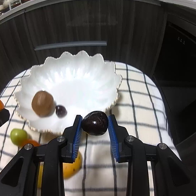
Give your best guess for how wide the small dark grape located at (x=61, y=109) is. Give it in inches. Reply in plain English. About 1.1 in.
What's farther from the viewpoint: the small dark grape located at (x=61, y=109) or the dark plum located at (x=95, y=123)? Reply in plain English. My answer is the small dark grape.
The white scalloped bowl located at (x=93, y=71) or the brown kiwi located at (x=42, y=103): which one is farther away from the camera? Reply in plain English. The white scalloped bowl is the more distant one.
